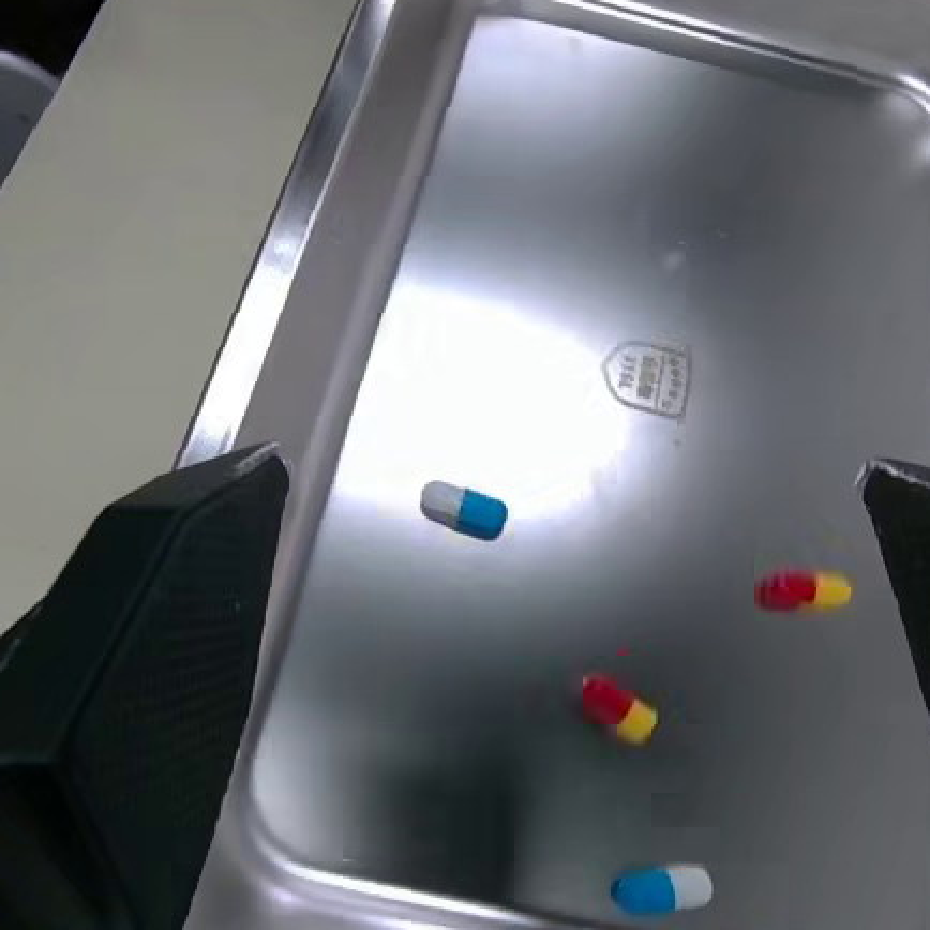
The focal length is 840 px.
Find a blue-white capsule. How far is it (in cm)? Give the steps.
Location: (474, 513)
Endpoints: (423, 494), (501, 524)
Apparent span = √((501 - 423)² + (524 - 494)²) = 84 px
Real span ≈ 2.0 cm
Distance = focal length × real span / apparent span = 840 × 2.0 / 84 = 20.0 cm
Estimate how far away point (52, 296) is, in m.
0.209
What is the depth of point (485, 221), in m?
0.232
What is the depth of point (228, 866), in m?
0.166
